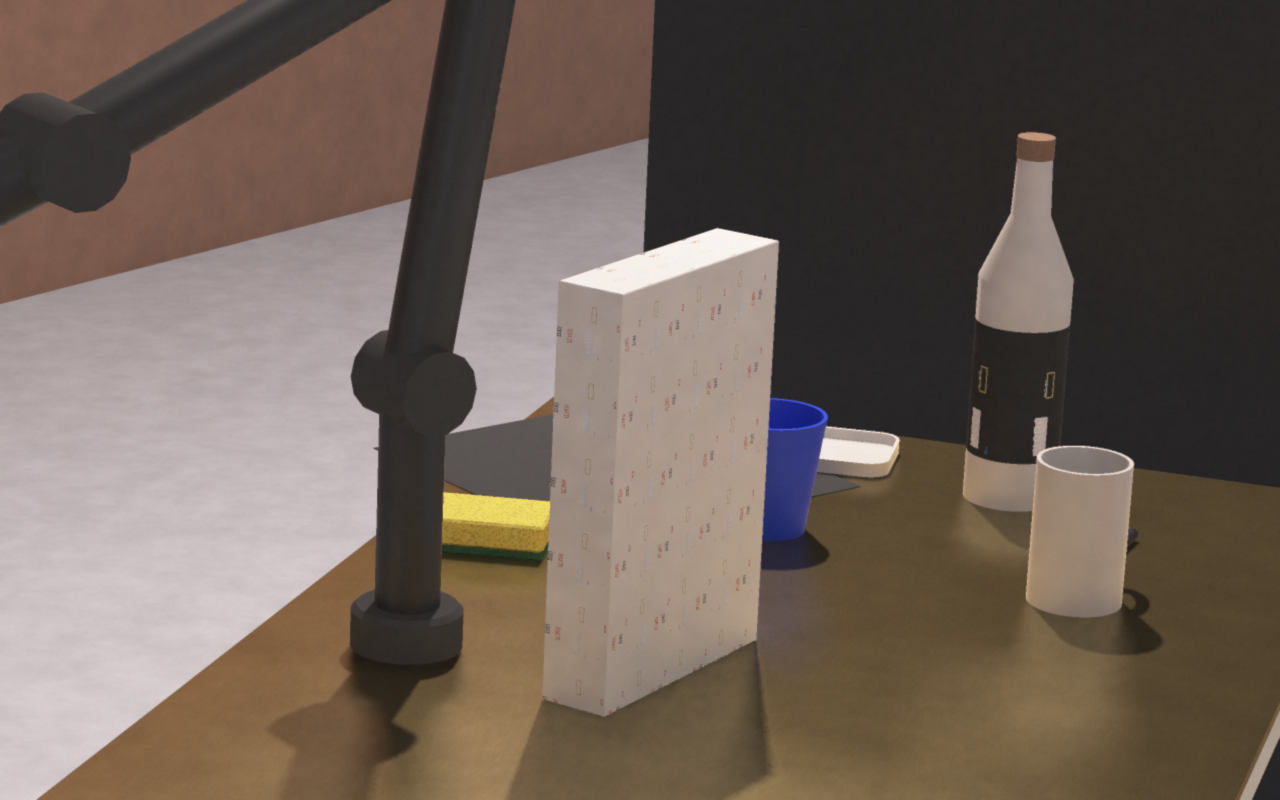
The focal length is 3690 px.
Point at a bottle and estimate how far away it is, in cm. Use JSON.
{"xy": [1019, 342], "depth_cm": 293.9}
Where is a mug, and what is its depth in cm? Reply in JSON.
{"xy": [1079, 531], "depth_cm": 272.5}
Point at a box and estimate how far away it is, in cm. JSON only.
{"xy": [657, 467], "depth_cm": 250.3}
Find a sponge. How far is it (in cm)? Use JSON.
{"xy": [495, 526], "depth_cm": 280.9}
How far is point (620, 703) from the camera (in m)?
2.523
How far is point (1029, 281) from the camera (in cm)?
292.7
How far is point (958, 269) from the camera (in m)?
3.382
